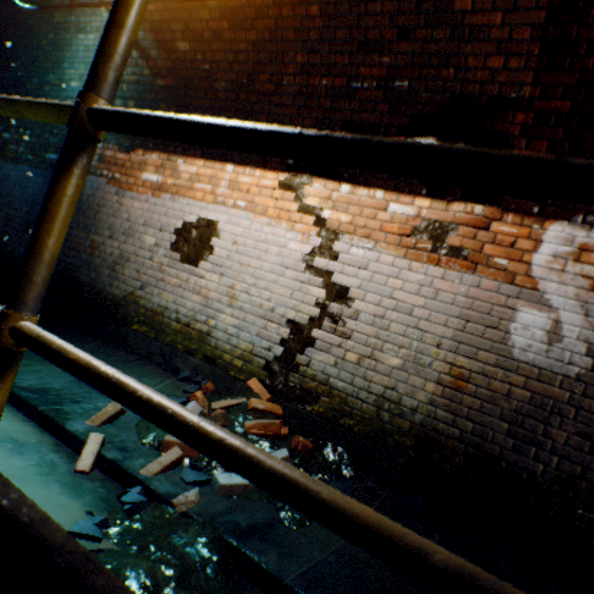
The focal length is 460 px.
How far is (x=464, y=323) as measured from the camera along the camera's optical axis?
3.60 m

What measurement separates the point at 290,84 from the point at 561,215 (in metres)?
2.91

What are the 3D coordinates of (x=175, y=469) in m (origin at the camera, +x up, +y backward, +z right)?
(-1.26, -3.35, -0.87)

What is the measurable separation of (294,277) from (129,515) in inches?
103

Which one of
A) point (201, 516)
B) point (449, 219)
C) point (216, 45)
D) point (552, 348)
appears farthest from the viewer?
point (216, 45)

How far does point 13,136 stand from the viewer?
8112 mm

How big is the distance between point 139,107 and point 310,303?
146 inches

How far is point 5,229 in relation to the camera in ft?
25.1

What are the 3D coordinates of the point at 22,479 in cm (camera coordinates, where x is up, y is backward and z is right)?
(-111, -286, -164)

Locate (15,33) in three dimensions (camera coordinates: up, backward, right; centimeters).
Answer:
(441, -883, -472)

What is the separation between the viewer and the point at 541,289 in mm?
3346

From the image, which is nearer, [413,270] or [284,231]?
[413,270]

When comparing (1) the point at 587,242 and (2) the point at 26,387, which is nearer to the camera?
(1) the point at 587,242

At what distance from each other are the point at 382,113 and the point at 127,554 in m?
3.88

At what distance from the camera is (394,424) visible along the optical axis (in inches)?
146

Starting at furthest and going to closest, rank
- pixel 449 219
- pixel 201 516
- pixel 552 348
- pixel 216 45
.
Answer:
pixel 216 45 > pixel 449 219 > pixel 552 348 > pixel 201 516

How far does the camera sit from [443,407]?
354cm

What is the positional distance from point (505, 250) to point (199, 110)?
3858 millimetres

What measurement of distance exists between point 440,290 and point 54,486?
3072mm

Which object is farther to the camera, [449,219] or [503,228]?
[449,219]

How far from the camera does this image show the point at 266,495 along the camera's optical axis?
3191mm

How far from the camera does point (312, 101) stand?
4.70 m

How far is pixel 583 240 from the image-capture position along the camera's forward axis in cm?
325
